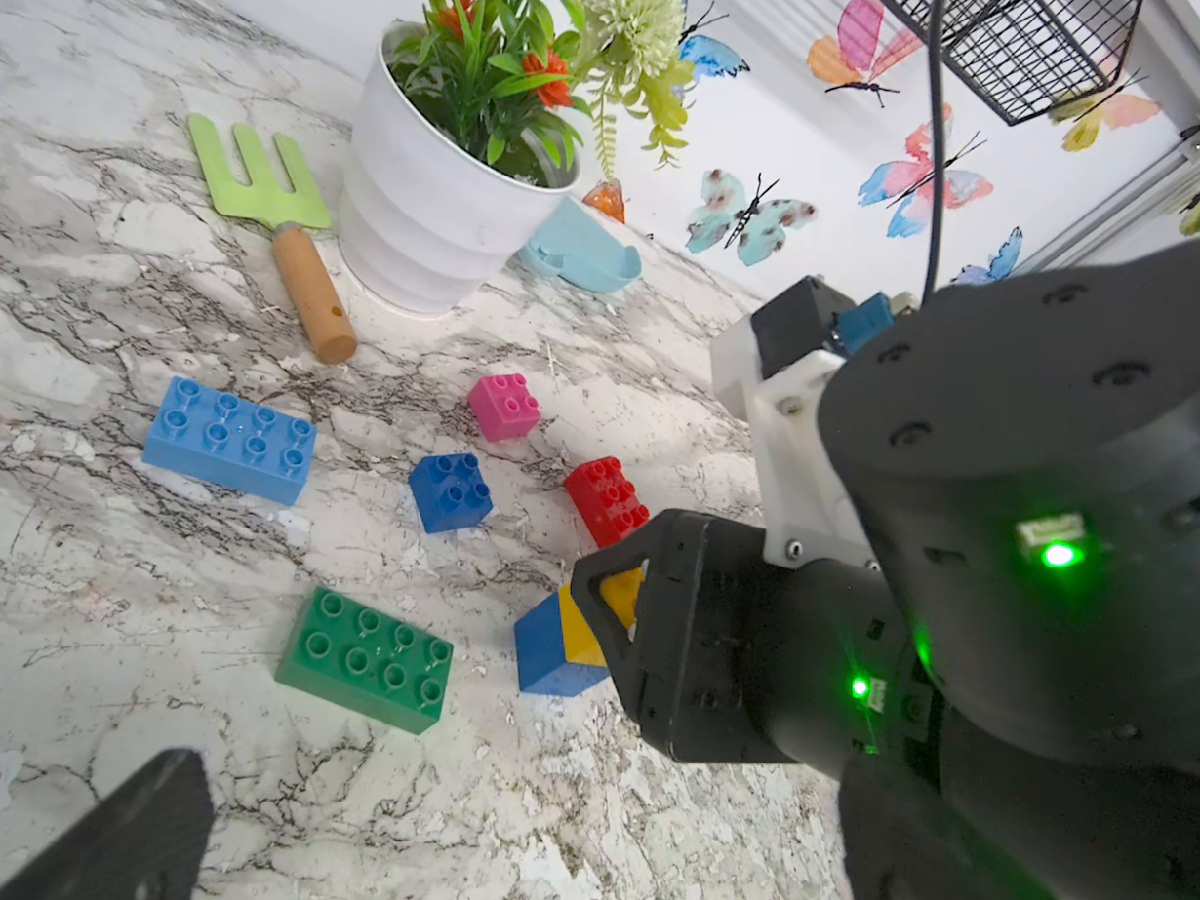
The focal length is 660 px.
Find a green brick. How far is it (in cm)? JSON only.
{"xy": [363, 659], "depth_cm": 25.4}
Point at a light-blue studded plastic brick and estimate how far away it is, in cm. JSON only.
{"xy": [226, 440], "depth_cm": 27.3}
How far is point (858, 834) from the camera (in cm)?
8.6
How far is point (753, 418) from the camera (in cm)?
21.3
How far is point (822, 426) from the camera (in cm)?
11.3
